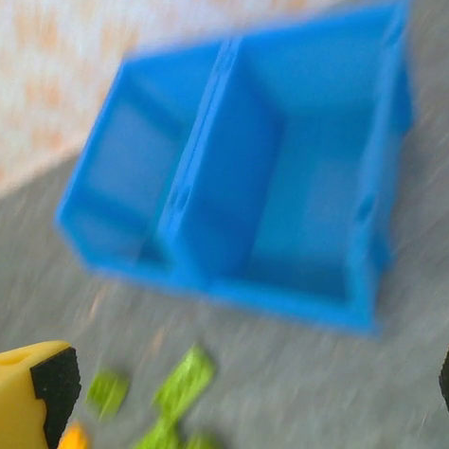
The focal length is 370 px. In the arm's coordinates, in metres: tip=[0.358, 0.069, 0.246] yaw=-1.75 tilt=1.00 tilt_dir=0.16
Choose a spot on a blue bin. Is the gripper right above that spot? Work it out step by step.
Blue bin: at (236, 176)
Where the gripper would land: (399, 386)
Gap right in the image ≈ -0.108 m
Gap up in the image ≈ 0.179 m
Image right, in the arm's axes = (cos(yaw), sin(yaw)) = (cos(-1.75), sin(-1.75)) = (-0.178, -0.984)
Image up, in the arm's axes = (-sin(yaw), cos(yaw)) = (0.984, -0.178)
Move = gap right * image right + gap up * image up = -0.108 * (-0.178, -0.984) + 0.179 * (0.984, -0.178) = (0.195, 0.074) m
Goal = tip + move = (0.358, 0.069) + (0.195, 0.074) = (0.553, 0.143) m
Distance to move = sqrt(0.195^2 + 0.074^2) = 0.209 m
Lined up (within 0.02 m)? 0.209 >= 0.02, so no
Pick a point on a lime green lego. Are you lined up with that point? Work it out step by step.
Lime green lego: at (191, 377)
Where the gripper would land: (399, 386)
Gap right in the image ≈ -0.184 m
Gap up in the image ≈ 0.010 m
Image right, in the arm's axes = (cos(yaw), sin(yaw)) = (cos(-1.75), sin(-1.75)) = (-0.178, -0.984)
Image up, in the arm's axes = (-sin(yaw), cos(yaw)) = (0.984, -0.178)
Move = gap right * image right + gap up * image up = -0.184 * (-0.178, -0.984) + 0.010 * (0.984, -0.178) = (0.043, 0.179) m
Goal = tip + move = (0.358, 0.069) + (0.043, 0.179) = (0.401, 0.248) m
Distance to move = sqrt(0.043^2 + 0.179^2) = 0.184 m
Lined up (within 0.02 m)? 0.184 >= 0.02, so no
